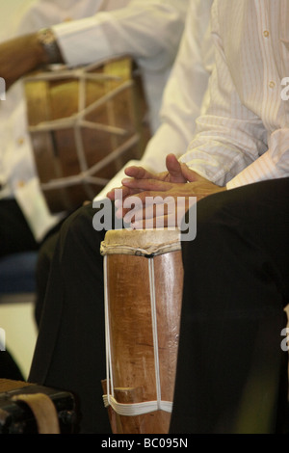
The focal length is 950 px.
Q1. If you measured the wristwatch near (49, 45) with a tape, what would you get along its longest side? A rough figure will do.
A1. Roughly 7cm.

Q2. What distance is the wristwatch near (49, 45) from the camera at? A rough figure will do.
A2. I'd say 185cm.

